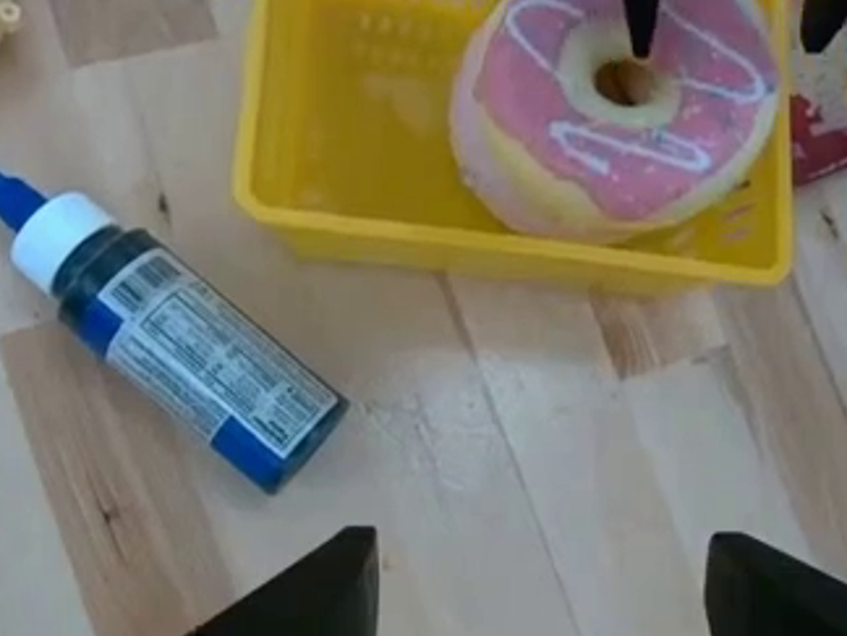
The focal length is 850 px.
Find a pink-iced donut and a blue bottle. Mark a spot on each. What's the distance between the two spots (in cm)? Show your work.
Pink-iced donut: pixel (589, 168), depth ≈ 22.0 cm
Blue bottle: pixel (160, 325), depth ≈ 22.0 cm
Gap in the image plane ≈ 11.9 cm
Depth gap = 22.0 − 22.0 = 0.0 cm
Straight-line distance = √(gap in the image plane² + depth gap²) = √(11.9² + 0.0²) = 11.9 cm
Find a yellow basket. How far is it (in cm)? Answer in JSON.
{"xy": [364, 22], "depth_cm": 27.8}
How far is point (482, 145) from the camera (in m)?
0.235
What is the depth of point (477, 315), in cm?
27.8
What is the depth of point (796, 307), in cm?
30.6
